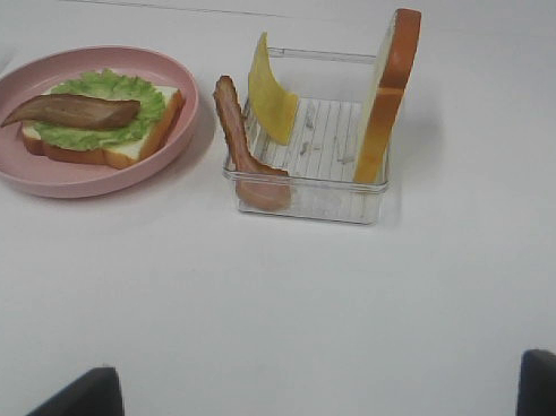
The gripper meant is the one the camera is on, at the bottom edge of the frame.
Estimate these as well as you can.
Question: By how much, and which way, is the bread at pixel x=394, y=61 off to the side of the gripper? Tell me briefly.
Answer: Best guess: 0.066 m to the right.

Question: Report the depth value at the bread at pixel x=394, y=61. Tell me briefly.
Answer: Estimated at 0.415 m.

